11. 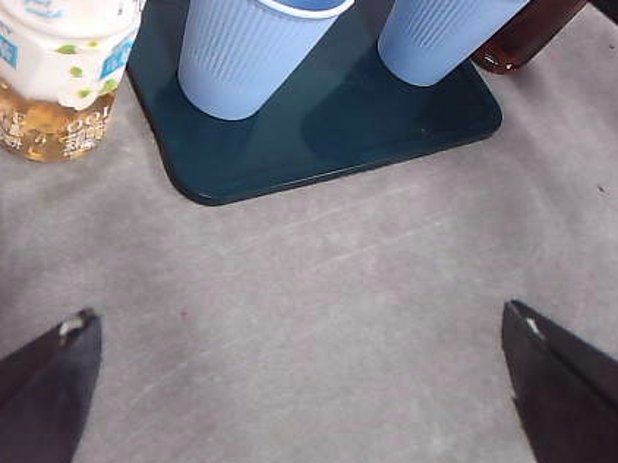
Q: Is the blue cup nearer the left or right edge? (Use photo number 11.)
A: Right
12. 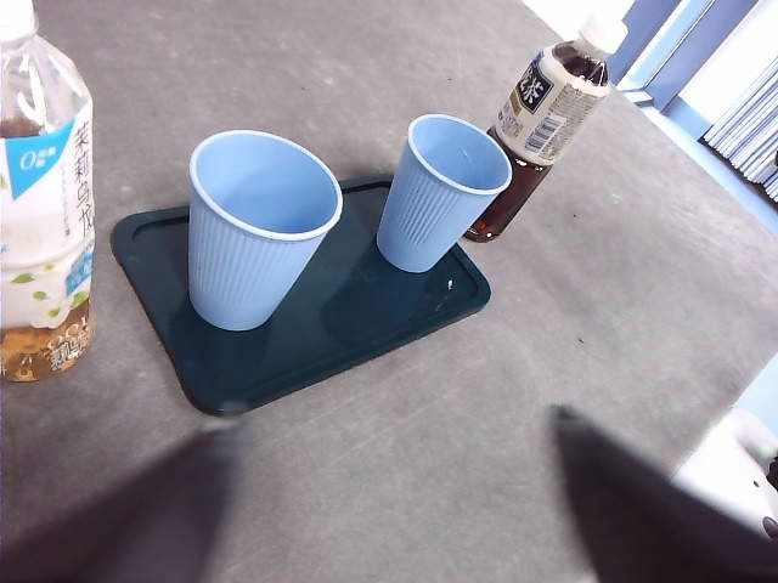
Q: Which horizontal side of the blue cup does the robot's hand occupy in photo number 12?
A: Right
